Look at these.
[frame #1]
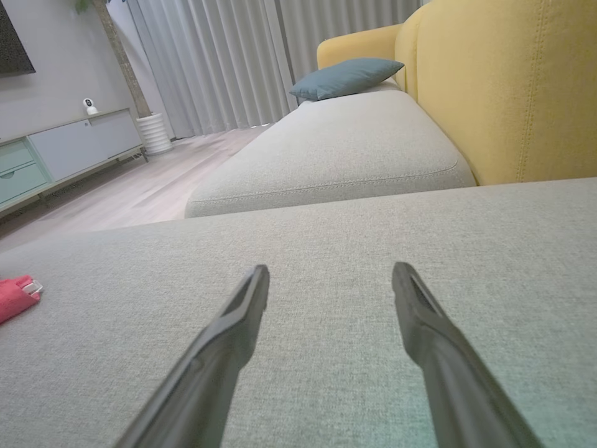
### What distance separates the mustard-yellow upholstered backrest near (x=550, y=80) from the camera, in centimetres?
35.5 centimeters

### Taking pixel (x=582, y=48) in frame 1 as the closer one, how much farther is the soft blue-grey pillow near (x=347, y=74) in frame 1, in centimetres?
121.4 centimeters

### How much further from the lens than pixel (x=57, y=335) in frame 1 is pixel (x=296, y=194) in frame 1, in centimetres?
32.4 centimeters

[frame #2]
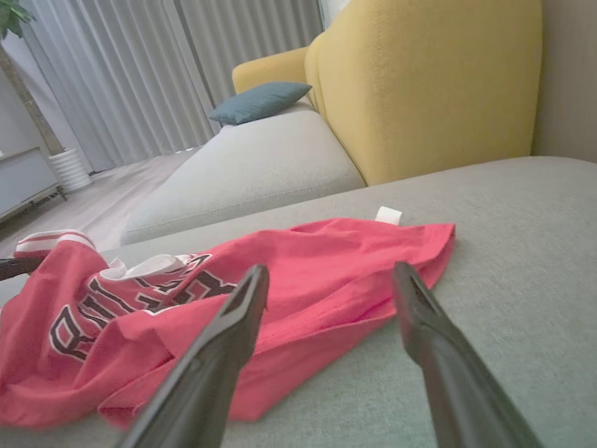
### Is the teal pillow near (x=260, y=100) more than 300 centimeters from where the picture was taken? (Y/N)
N

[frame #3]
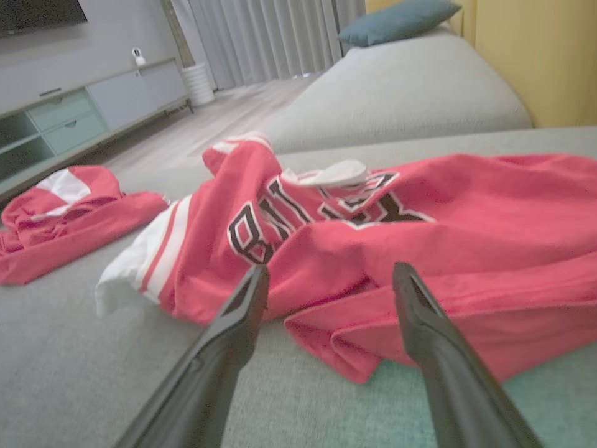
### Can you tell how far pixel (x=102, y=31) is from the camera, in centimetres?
276.0 centimeters

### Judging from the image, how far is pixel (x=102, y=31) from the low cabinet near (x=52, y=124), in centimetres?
122.8 centimeters

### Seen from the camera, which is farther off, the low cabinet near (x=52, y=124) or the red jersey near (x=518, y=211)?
the low cabinet

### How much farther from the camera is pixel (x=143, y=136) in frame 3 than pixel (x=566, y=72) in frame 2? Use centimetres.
232.9 centimeters

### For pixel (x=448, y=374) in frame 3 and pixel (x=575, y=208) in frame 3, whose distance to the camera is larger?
pixel (x=575, y=208) in frame 3

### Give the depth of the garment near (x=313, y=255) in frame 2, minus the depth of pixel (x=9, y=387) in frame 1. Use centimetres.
10.3 centimeters

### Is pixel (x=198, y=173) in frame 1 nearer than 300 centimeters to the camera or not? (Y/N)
Y

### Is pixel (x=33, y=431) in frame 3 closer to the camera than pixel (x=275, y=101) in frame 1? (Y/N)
Y

